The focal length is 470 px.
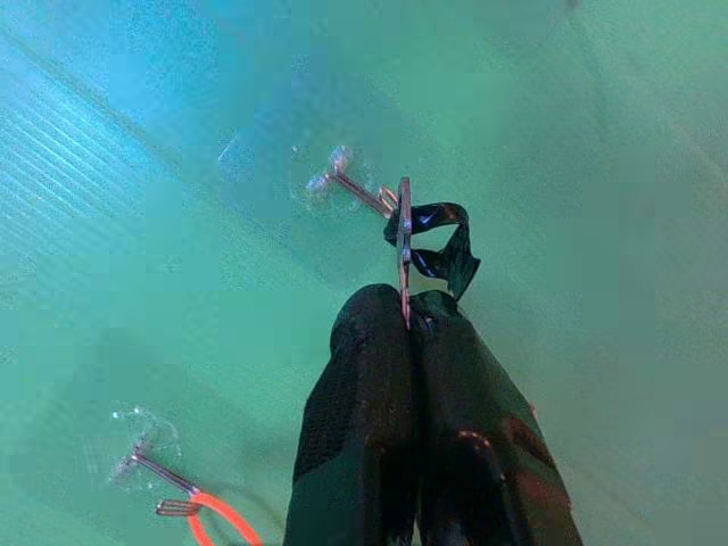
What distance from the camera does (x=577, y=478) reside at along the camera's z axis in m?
0.158

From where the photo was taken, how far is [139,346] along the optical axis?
12.9 centimetres

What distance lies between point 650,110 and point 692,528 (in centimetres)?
15.0

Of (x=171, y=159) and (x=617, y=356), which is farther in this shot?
(x=617, y=356)

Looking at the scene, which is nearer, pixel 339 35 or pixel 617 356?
pixel 339 35

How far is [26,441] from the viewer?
5.05 inches

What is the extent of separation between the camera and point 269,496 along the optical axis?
14.1 centimetres

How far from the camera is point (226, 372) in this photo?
0.134 m

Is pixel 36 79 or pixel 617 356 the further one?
pixel 617 356

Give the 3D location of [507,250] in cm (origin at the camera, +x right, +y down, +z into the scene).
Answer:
(4.3, -0.6, 14.1)

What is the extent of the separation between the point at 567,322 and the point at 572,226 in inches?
1.20

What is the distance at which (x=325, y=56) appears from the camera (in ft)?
0.412

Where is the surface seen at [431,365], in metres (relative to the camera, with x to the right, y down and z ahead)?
(0.010, 0.014, 0.071)

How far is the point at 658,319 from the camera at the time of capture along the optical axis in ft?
0.505

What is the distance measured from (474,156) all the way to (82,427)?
0.136 metres

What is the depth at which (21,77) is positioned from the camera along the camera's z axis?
4.56 inches

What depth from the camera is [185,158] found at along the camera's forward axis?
0.408 feet

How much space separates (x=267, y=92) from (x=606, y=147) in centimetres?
10.3

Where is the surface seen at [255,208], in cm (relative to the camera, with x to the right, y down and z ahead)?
(-3.1, -1.8, 12.9)

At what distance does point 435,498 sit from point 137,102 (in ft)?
0.385

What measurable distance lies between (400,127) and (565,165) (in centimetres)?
5.3
